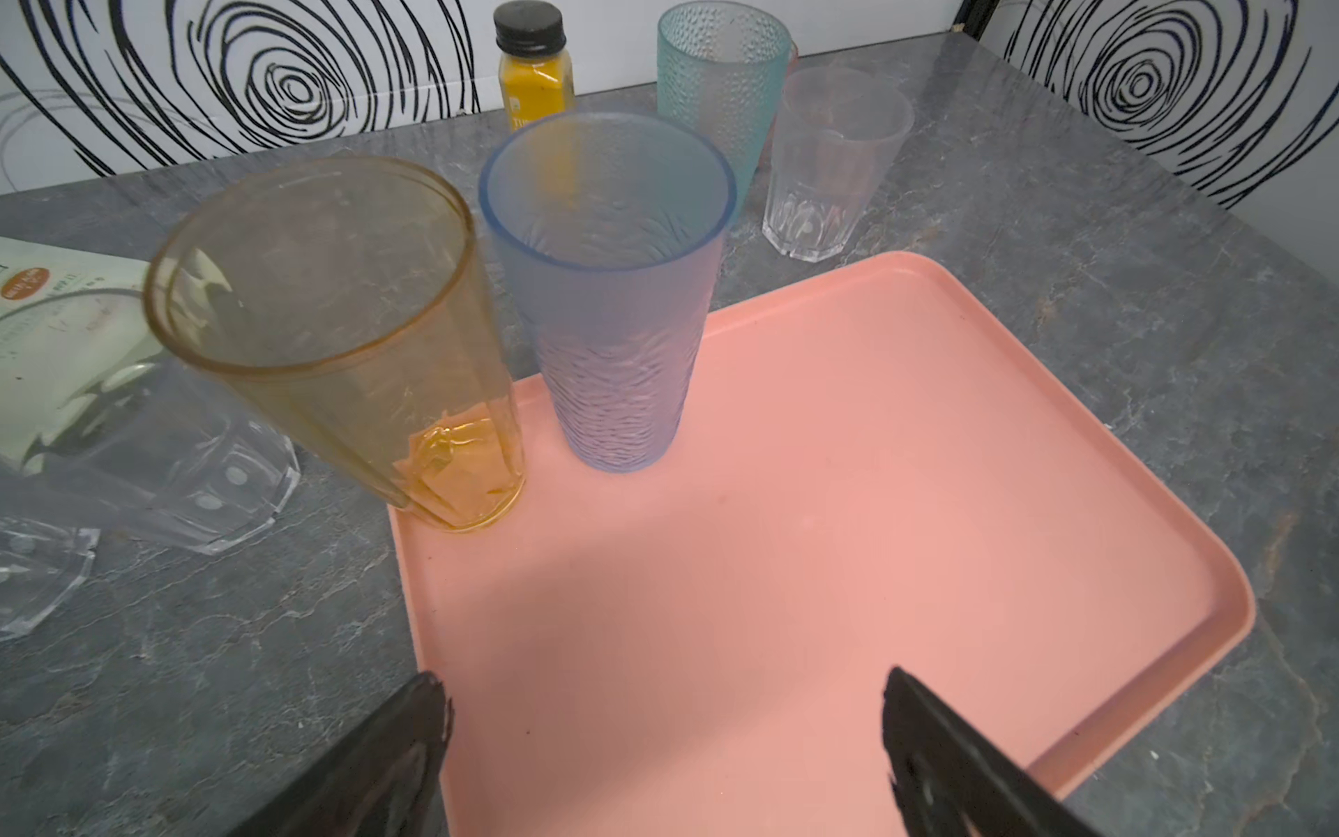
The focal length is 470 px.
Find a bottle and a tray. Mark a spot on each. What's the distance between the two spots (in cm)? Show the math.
Bottle: pixel (551, 88), depth ≈ 30.5 cm
Tray: pixel (890, 503), depth ≈ 25.7 cm
Difference across the image ≈ 31.5 cm
Depth difference = 30.5 − 25.7 = 4.8 cm
Distance = √(difference across the image² + depth difference²) = √(31.5² + 4.8²) = 31.9 cm
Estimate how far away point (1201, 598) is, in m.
0.240
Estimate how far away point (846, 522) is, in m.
0.250
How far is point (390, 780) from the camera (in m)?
0.076
